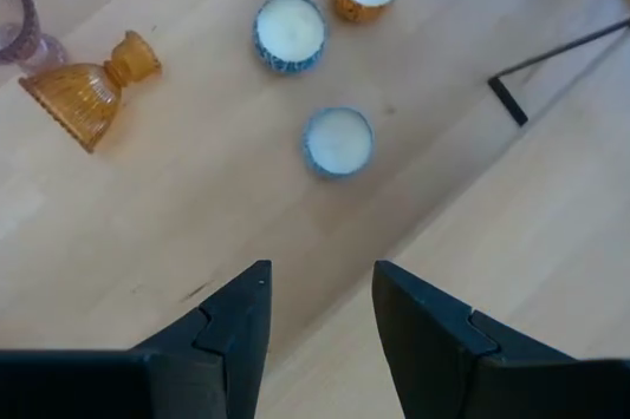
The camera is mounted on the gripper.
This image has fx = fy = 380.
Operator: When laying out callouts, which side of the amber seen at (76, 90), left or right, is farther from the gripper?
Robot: left
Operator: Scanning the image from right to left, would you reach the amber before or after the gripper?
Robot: after
